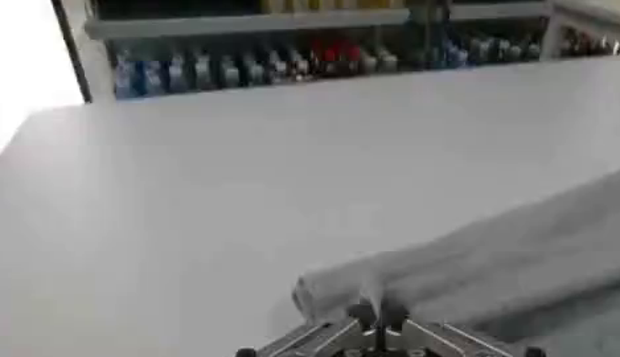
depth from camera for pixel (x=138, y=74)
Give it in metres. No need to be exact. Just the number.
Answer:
1.3
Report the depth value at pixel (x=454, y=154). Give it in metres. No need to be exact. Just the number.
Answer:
0.4
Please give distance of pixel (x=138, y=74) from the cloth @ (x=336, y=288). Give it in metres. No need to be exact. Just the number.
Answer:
1.2
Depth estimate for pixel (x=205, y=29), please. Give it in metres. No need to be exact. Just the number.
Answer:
1.2
